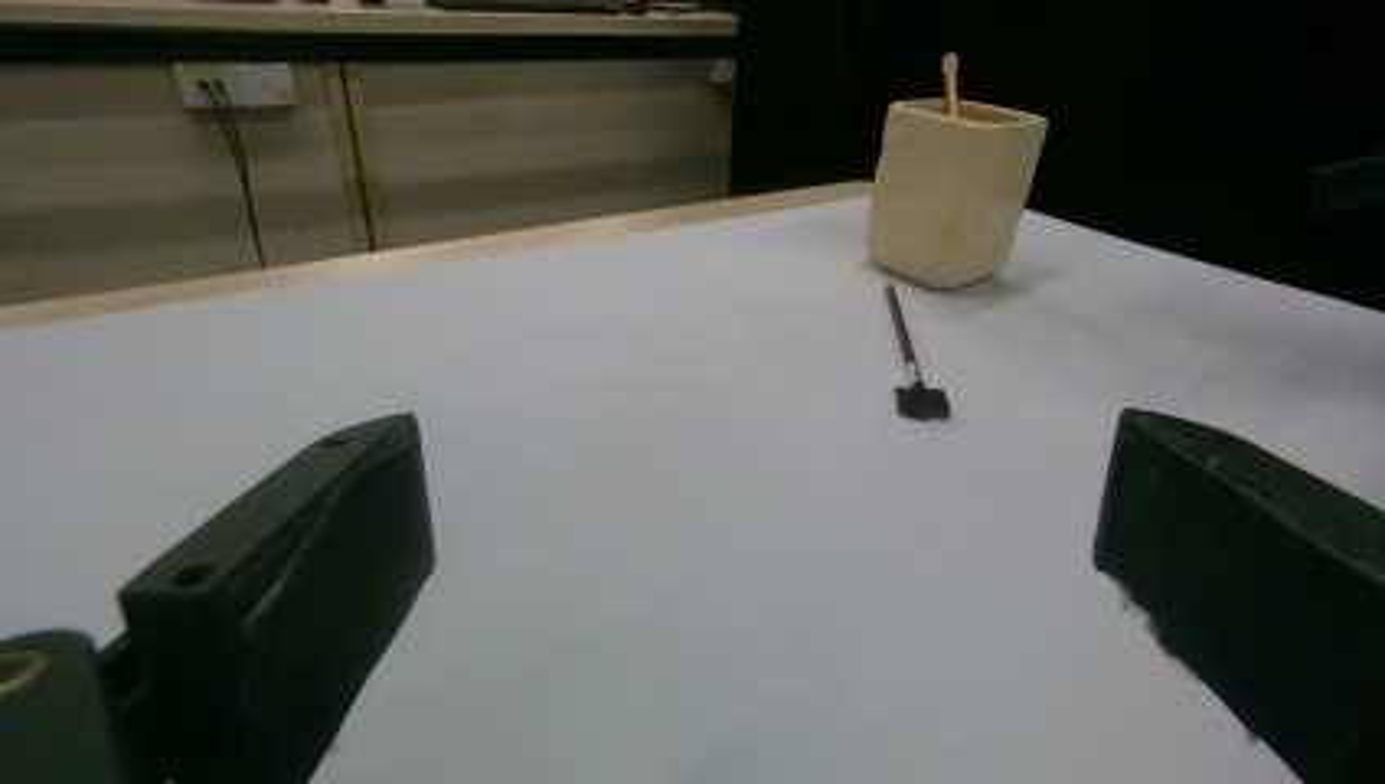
Prompt: Width across the beige cup, please. Tell me briefly.
Response: About 9.6cm.

